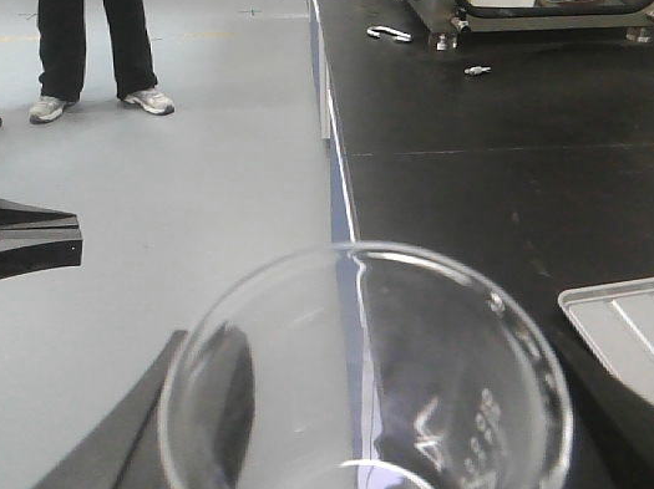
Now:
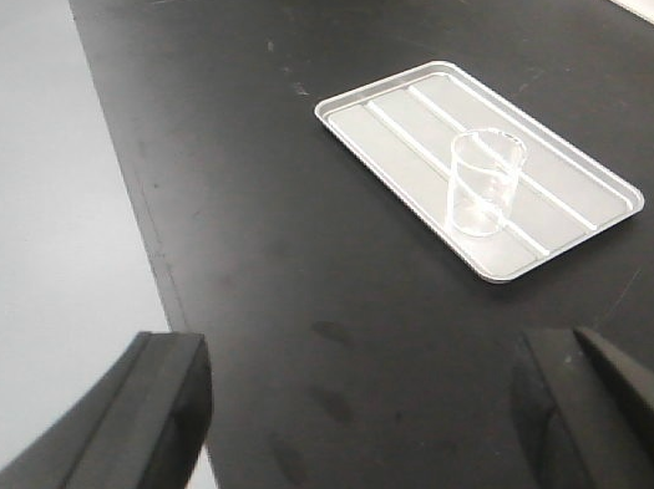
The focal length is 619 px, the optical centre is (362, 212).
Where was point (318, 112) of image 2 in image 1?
[560, 300]
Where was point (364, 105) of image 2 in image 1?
[607, 302]
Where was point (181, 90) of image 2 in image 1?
[429, 244]
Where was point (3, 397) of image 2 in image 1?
hidden
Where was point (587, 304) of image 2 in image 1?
out of view
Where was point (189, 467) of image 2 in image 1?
on the gripper
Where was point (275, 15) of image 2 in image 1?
[522, 185]
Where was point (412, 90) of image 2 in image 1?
out of view
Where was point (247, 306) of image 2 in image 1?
out of view
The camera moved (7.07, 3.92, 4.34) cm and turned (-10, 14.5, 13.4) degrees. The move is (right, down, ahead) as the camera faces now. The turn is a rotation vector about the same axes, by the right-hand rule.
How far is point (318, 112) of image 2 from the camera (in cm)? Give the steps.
In image 1: (560, 300)
Lens distortion: small
With the camera's turn undone = (560, 300) rotated by (10, -14.5, -13.4) degrees = (399, 162)
Parallax in x = 399 - 318 = 81 px
Pixels from centre = 399 - 362 = 37 px
Depth = (focal length × move right - pixels from centre × move ahead) / parallax = (619 × 7.07 - 37 × 4.34) / 81 = (4376.33 - 160.58) / 81 = 4215.75 / 81 = 52.0 cm
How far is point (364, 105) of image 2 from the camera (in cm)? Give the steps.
In image 1: (607, 302)
Lens distortion: small
With the camera's turn undone = (607, 302) rotated by (10, -14.5, -13.4) degrees = (440, 154)
Parallax in x = 440 - 364 = 76 px
Pixels from centre = 440 - 362 = 78 px
Depth = (focal length × move right - pixels from centre × move ahead) / parallax = (619 × 7.07 - 78 × 4.34) / 76 = (4376.33 - 338.52) / 76 = 4037.81 / 76 = 53.1 cm
